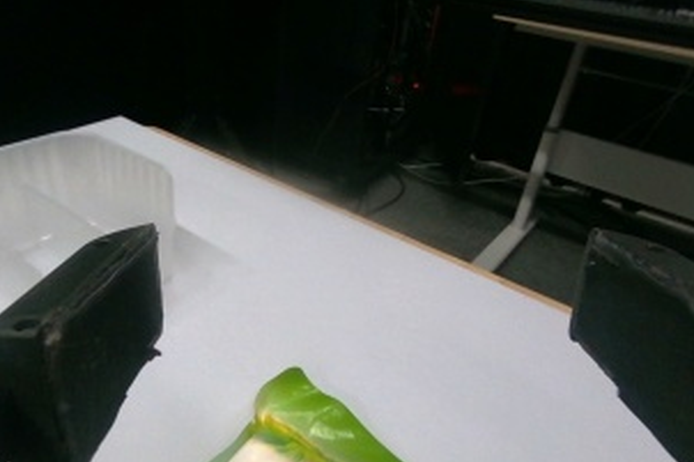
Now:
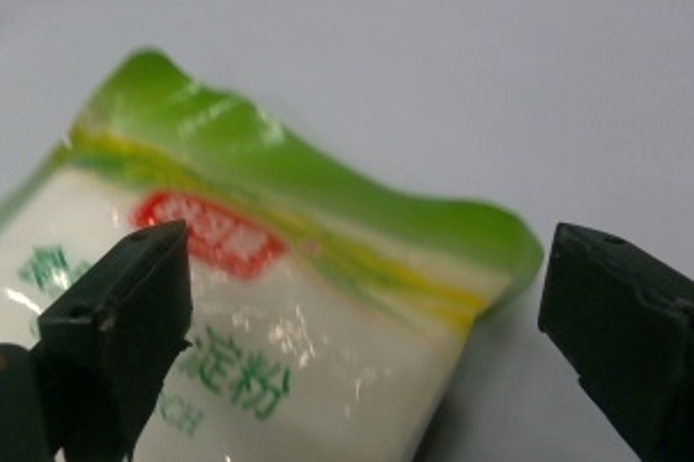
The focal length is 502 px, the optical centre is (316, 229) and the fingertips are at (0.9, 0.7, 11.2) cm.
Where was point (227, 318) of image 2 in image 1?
out of view
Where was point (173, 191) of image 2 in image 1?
out of view
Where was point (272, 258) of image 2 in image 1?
out of view
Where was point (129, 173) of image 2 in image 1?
[291, 451]
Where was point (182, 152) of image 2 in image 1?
[314, 438]
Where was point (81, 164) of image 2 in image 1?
[264, 440]
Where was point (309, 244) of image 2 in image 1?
out of view
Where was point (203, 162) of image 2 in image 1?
[325, 446]
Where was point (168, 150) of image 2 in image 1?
[306, 435]
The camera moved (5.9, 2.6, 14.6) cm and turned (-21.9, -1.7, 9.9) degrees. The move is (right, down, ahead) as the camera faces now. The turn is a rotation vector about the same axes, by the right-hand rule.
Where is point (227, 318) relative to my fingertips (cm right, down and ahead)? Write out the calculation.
Match in image 1: out of view, so can't triangulate
Depth by eye: about 11.0 cm
Right of the camera = (x - centre x) * depth / focal length = (227 - 316) * 11.0 / 502 = -2.0 cm
Down from the camera = (y - centre y) * depth / focal length = (318 - 229) * 11.0 / 502 = 2.0 cm
Offset = (right, down, depth) - fingertips = (-2.0, 2.0, 11.0) - (0.9, 0.7, 11.2) = (-2.9, 1.3, -0.2) cm
Between the fingers? maybe
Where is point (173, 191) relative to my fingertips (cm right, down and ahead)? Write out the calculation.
Match in image 1: out of view, so can't triangulate
Depth by eye: about 13.3 cm
Right of the camera = (x - centre x) * depth / focal length = (173 - 316) * 13.3 / 502 = -3.8 cm
Down from the camera = (y - centre y) * depth / focal length = (191 - 229) * 13.3 / 502 = -1.0 cm
Offset = (right, down, depth) - fingertips = (-3.8, -1.0, 13.3) - (0.9, 0.7, 11.2) = (-4.7, -1.7, 2.1) cm
Between the fingers? no
